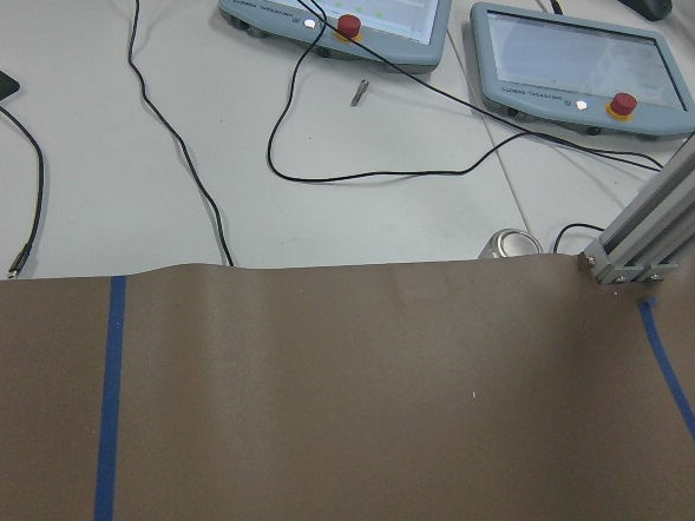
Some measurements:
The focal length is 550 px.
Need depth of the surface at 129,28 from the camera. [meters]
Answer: ~0.693 m
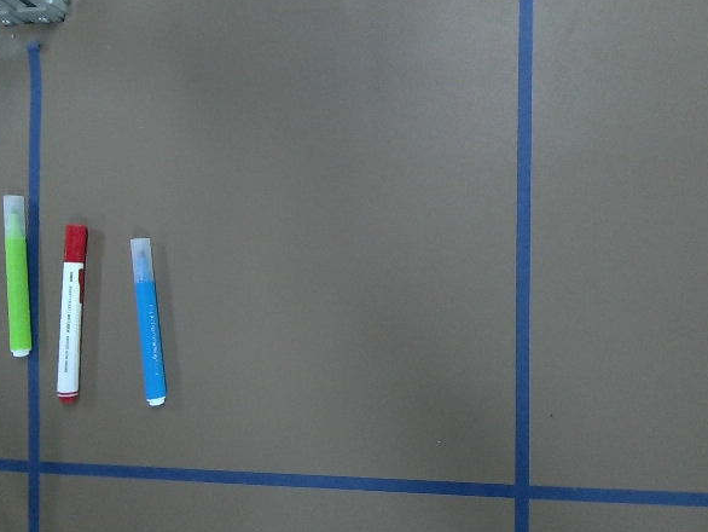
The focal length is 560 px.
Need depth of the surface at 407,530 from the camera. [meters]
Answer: ~0.426 m
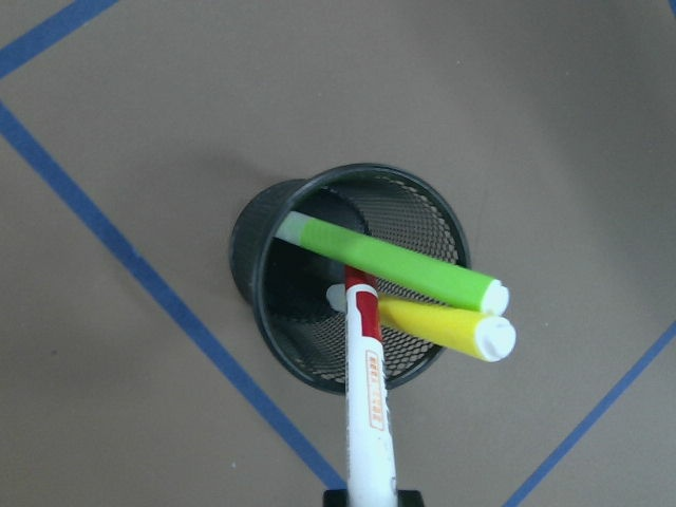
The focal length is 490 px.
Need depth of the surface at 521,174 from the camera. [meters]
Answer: ~0.320 m
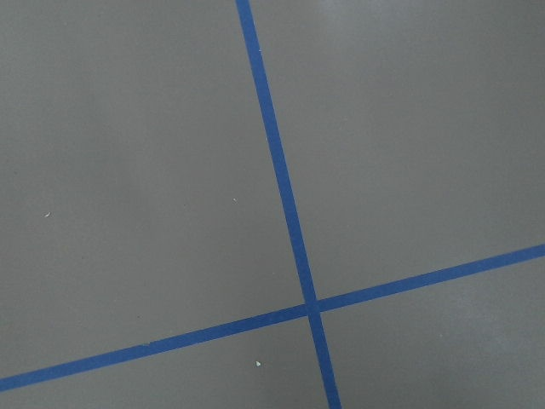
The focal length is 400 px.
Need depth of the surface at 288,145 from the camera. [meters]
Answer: ~0.318 m
